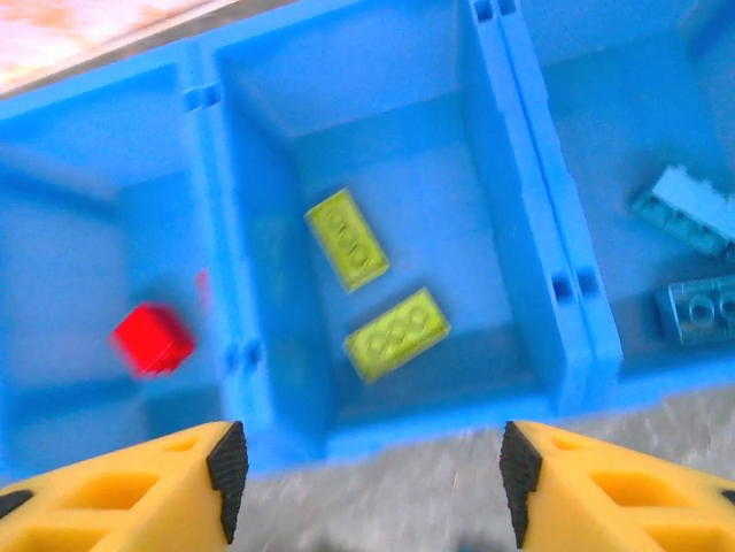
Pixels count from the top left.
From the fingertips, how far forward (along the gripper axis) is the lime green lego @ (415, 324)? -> 18.2 centimetres.
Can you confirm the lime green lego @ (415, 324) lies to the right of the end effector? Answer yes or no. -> Yes.
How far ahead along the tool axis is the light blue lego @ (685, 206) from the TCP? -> Estimated 17.9 centimetres.
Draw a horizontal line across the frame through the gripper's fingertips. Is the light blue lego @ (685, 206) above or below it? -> In the frame, the light blue lego @ (685, 206) is above the gripper's fingertips.
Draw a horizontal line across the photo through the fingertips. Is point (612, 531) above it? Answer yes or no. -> No.
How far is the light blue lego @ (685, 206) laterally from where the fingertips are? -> Maybe 18.0 centimetres right.
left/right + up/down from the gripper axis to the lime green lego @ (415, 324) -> It's 2.8 centimetres right and 8.8 centimetres down in the gripper's frame.
